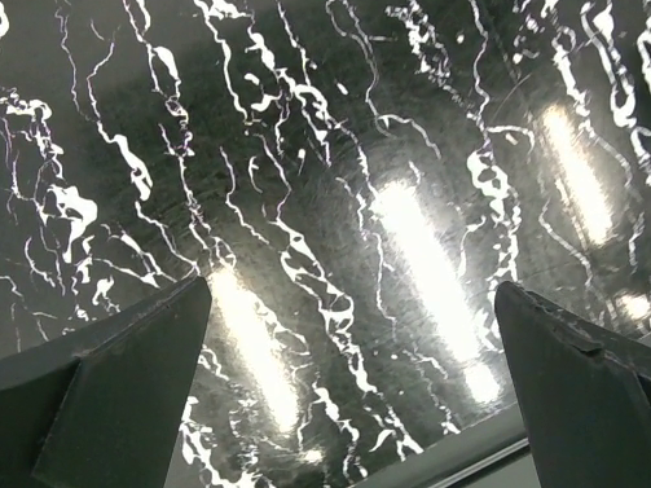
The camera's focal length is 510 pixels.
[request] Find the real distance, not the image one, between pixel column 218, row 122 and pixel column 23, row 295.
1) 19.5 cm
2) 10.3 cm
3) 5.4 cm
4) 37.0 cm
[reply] 1
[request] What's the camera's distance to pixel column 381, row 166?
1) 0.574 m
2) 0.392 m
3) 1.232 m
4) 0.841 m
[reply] 2
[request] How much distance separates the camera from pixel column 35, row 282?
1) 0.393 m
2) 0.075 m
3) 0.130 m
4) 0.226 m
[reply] 1
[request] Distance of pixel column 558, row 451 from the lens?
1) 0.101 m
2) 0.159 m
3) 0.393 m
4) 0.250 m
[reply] 1
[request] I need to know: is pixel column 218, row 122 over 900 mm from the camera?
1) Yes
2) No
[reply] 2
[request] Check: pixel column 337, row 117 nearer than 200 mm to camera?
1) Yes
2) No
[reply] 2
